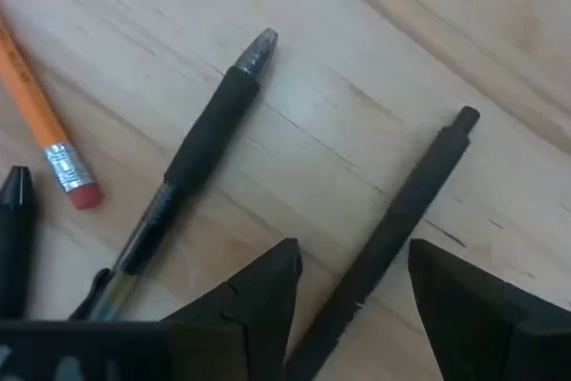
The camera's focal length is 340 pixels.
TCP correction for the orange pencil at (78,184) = 8.1cm to the left; 2.3cm up
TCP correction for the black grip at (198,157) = 4.6cm to the left; 3.0cm up
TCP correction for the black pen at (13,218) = 9.9cm to the left; 1.4cm up
